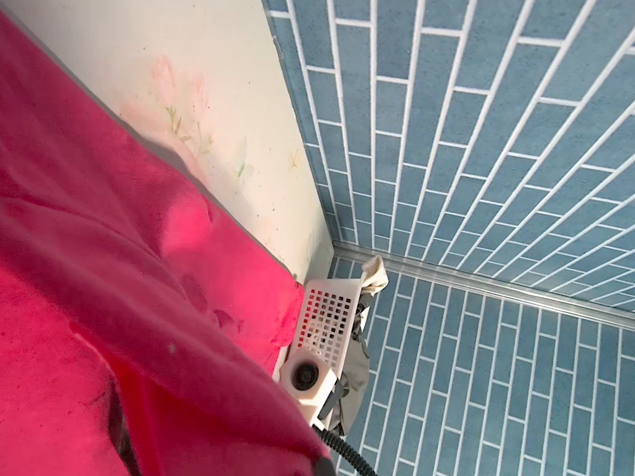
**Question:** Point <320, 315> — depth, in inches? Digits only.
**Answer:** 25.5

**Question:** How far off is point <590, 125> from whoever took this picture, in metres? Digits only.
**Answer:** 0.390

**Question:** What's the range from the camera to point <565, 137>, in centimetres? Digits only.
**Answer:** 41.6

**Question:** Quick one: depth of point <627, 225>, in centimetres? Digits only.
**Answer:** 53.2

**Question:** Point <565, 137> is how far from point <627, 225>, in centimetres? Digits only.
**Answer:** 21.8

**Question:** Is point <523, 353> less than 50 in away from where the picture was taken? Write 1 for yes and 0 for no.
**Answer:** 1

